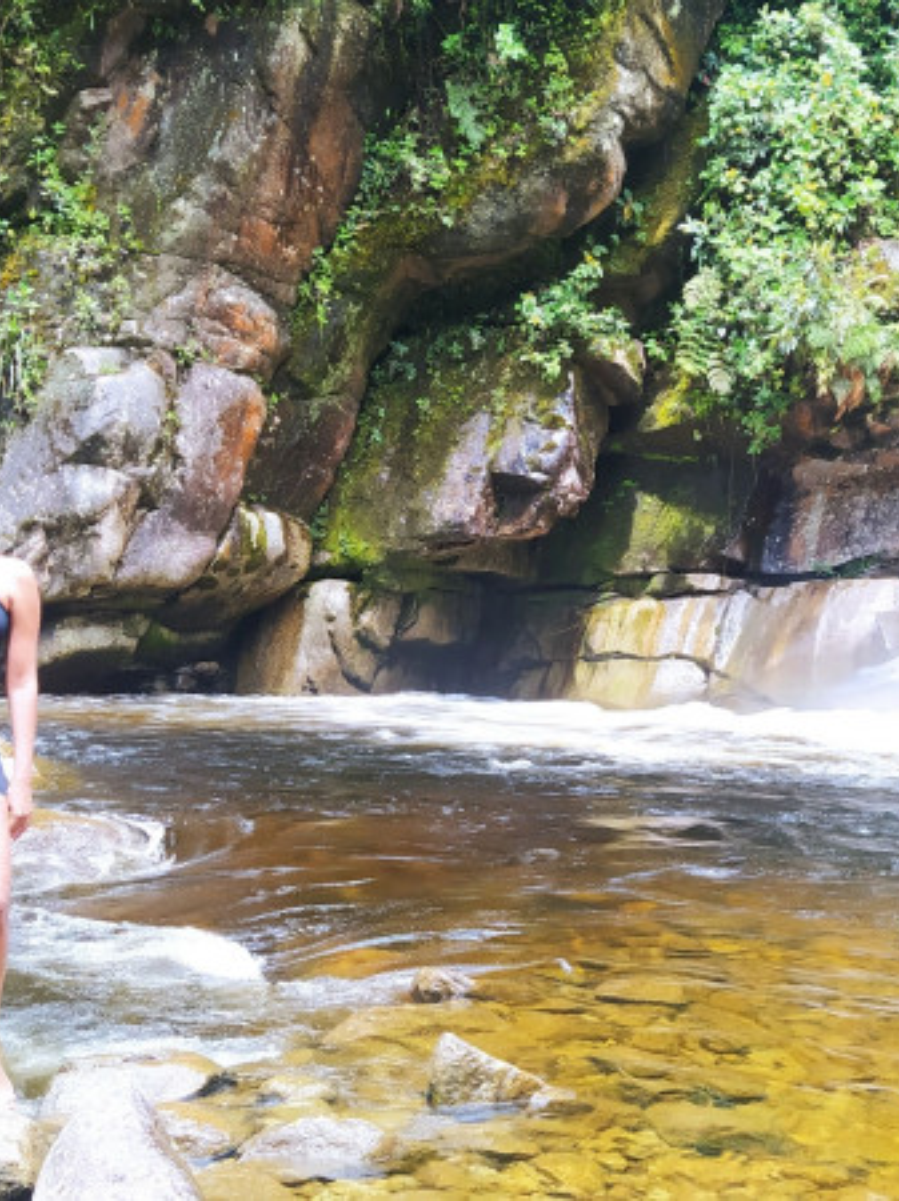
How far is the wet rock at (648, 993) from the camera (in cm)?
494.5
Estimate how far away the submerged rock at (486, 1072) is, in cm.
372.7
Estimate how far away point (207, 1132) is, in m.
3.426
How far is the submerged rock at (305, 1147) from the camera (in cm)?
334.2
